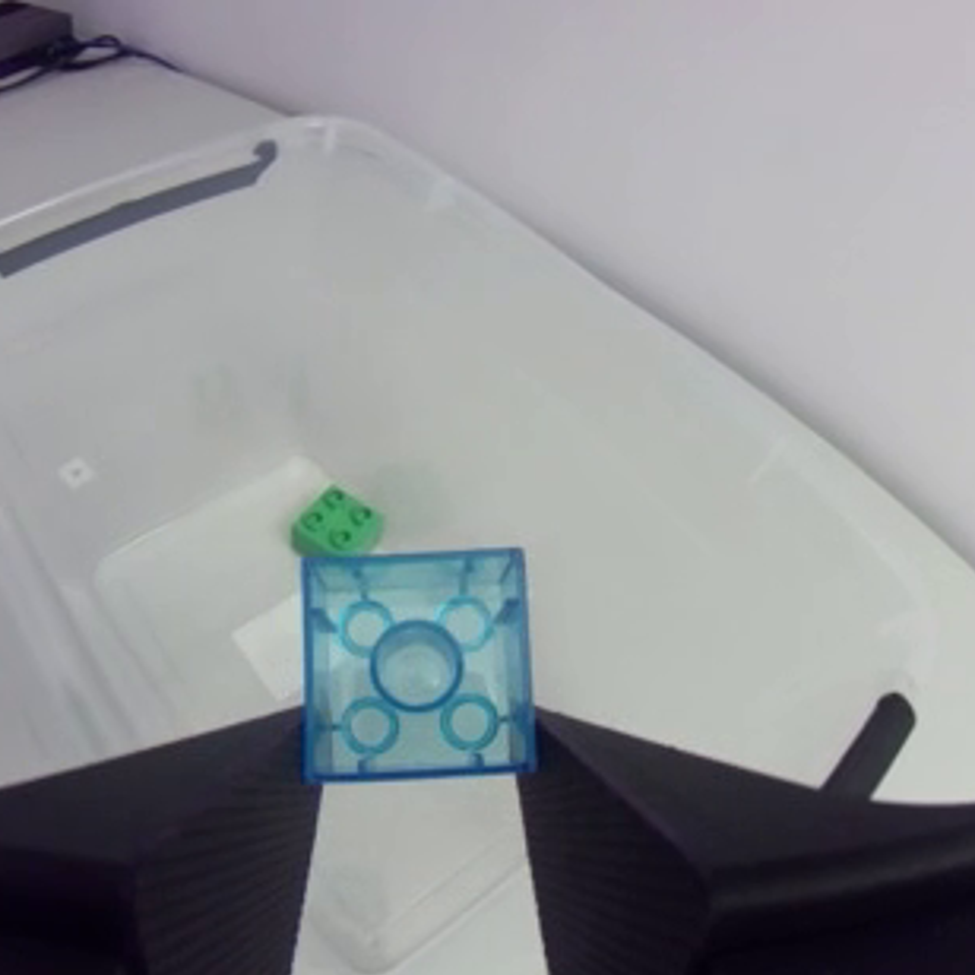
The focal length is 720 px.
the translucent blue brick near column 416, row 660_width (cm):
3.2
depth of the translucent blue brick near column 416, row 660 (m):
0.100
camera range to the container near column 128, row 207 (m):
0.219
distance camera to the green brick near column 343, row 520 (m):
0.328
